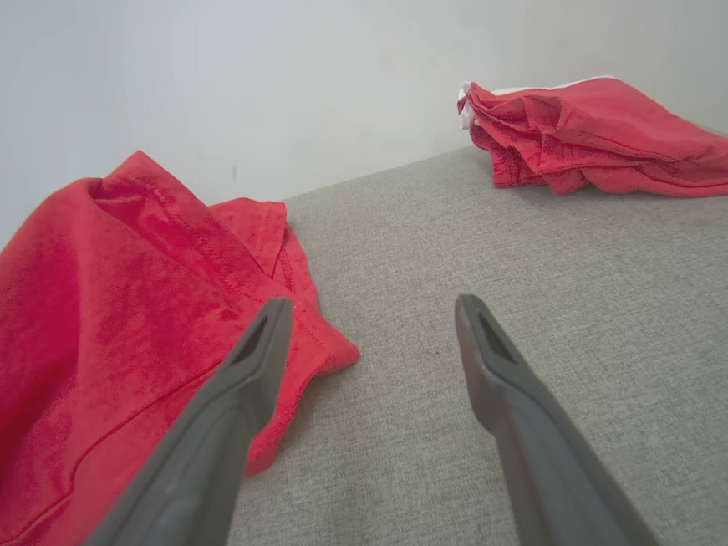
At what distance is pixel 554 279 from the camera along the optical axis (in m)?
0.204

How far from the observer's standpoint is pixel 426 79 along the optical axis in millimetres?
517

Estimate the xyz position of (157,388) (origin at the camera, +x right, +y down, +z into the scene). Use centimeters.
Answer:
(-7.8, 4.3, 15.3)

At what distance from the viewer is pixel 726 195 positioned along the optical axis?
8.95 inches

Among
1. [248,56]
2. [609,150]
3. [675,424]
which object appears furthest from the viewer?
[248,56]

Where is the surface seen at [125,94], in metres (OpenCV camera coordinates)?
(-0.284, -0.214, 0.504)

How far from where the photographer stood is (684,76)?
0.523 meters

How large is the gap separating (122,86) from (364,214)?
381mm

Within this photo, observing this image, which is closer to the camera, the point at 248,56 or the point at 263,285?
the point at 263,285

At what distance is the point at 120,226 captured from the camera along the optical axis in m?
0.181

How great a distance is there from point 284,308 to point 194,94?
1.636 feet

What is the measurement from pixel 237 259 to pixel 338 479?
4.74 inches

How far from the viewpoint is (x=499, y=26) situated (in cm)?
49.0

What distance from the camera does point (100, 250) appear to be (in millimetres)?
169

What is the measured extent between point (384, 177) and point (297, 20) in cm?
23.8

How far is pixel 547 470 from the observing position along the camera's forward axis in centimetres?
6.2

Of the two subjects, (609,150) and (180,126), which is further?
(180,126)

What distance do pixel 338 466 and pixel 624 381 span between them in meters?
0.118

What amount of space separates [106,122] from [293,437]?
1.695 feet

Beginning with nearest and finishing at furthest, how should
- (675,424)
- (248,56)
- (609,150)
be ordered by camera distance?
1. (675,424)
2. (609,150)
3. (248,56)

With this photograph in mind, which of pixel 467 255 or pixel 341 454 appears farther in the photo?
pixel 467 255

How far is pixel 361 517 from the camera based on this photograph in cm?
13.9

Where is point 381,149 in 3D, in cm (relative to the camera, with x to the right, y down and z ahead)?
(2.5, -16.7, 55.6)
